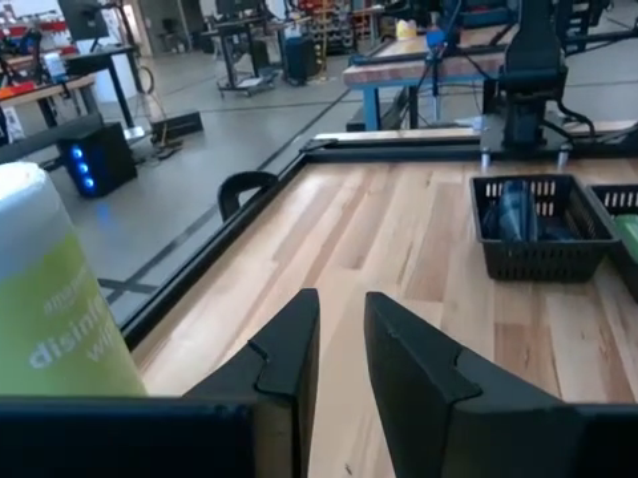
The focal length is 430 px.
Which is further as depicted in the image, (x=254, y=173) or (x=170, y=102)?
(x=170, y=102)

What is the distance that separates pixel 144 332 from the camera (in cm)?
42.2

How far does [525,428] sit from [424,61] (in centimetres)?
181.8

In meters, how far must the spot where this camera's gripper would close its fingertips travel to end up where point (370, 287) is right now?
0.345

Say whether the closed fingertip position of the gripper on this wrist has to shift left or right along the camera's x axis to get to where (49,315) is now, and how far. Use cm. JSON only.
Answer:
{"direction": "left", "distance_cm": 13.4}

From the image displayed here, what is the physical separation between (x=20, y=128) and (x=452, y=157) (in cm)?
378.1

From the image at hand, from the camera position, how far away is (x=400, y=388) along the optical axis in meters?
0.077

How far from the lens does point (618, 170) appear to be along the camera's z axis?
2.019 feet

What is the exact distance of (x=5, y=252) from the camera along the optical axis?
0.180 m

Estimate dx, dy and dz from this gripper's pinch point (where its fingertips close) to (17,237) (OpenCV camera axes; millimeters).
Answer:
(-139, -21, 74)

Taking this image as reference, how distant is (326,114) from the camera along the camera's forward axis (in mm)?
4392

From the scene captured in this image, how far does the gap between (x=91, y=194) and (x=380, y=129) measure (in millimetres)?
2691

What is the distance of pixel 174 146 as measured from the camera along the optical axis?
4.352m

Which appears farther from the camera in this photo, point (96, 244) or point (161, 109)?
point (161, 109)

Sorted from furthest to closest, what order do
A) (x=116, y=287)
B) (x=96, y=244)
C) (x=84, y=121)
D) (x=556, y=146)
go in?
(x=84, y=121), (x=96, y=244), (x=116, y=287), (x=556, y=146)

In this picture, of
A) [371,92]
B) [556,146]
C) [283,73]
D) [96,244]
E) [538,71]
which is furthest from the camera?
[283,73]

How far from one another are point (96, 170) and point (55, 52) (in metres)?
1.027

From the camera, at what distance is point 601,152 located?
65.7cm

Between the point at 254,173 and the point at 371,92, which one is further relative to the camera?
the point at 371,92

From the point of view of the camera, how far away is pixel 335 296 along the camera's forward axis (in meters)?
0.443

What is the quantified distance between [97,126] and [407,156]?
3.458 meters

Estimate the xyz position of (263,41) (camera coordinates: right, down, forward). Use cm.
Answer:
(-70.3, -249.0, 540.7)

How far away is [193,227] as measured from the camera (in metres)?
2.608

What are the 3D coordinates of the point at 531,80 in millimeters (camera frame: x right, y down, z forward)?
(301, -226, 623)

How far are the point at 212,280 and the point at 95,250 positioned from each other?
237.4 centimetres

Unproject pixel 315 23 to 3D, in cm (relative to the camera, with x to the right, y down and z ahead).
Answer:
(-4.7, -262.2, 522.7)

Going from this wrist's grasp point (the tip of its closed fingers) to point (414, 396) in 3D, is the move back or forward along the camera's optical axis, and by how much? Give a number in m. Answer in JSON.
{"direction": "back", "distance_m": 0.039}
